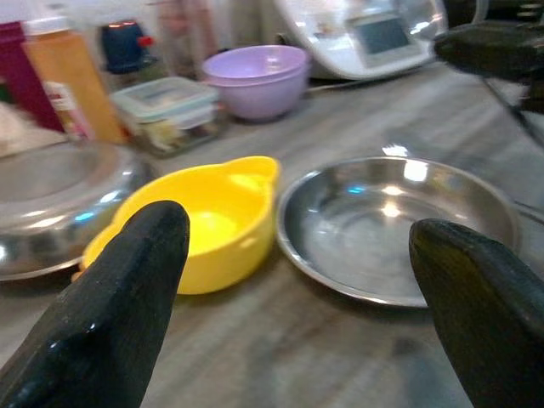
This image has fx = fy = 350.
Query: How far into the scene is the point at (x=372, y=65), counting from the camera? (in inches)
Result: 20.2
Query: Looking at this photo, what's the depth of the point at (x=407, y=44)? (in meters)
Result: 0.536
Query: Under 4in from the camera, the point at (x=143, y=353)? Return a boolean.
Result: true
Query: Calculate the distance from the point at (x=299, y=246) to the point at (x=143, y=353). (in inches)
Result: 6.8
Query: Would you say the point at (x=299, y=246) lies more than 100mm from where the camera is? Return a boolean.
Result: true
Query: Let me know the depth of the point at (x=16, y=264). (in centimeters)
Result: 23.2
